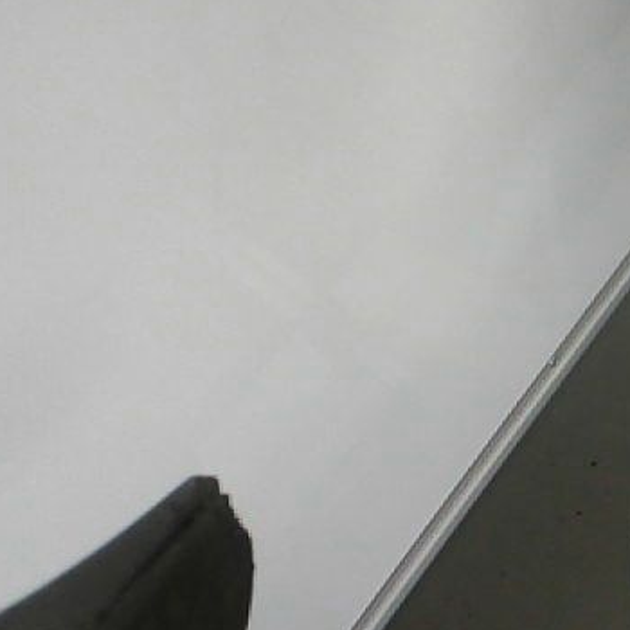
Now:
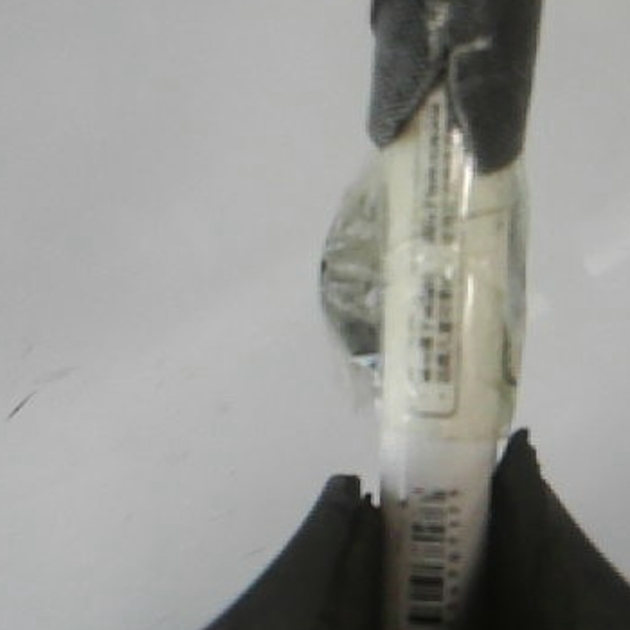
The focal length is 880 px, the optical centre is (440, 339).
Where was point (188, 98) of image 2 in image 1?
out of view
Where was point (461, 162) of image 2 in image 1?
out of view
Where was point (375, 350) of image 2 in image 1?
moved
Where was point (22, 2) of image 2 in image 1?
out of view
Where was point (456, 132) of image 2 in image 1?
out of view
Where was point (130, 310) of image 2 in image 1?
out of view
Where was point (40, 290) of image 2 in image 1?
out of view
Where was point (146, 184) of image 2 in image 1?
out of view
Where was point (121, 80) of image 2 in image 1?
out of view
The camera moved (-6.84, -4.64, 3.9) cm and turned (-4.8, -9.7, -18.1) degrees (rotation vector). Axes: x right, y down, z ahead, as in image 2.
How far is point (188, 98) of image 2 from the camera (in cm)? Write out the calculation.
Match in image 1: out of view, so can't triangulate
Depth ≈ 26.7 cm
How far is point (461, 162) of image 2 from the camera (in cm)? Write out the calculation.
Match in image 1: out of view, so can't triangulate
Depth ≈ 10.0 cm
